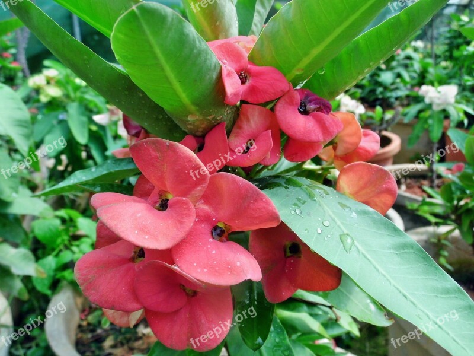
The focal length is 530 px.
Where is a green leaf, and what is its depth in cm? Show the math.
Position in the image: (95, 176)
Edges: (38, 194), (134, 163)
Size in the image = √((134 − 38)² + (194 − 163)²) = 101 px
Real size ≈ 5.3 cm
Depth = focal length × real size / size in the image = 530 × 5.3 / 101 = 27.8 cm
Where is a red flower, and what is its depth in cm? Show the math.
Position in the image: (163, 199)
Edges: (125, 239), (190, 151)
Size in the image = √((190 − 125)² + (239 − 151)²) = 109 px
Real size ≈ 4.0 cm
Depth = focal length × real size / size in the image = 530 × 4.0 / 109 = 19.4 cm
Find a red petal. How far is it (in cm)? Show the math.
Position in the image: (150, 222)
Edges: (98, 216), (192, 223)
Size in the image = √((192 − 98)² + (223 − 216)²) = 94 px
Real size ≈ 3.3 cm
Depth = focal length × real size / size in the image = 530 × 3.3 / 94 = 18.6 cm
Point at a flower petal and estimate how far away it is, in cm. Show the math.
Position in the image: (239, 203)
Edges: (207, 187), (279, 223)
Size in the image = √((279 − 207)² + (223 − 187)²) = 80 px
Real size ≈ 3.0 cm
Depth = focal length × real size / size in the image = 530 × 3.0 / 80 = 19.9 cm
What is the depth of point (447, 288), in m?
0.20
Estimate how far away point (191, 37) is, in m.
0.19
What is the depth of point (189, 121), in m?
0.22
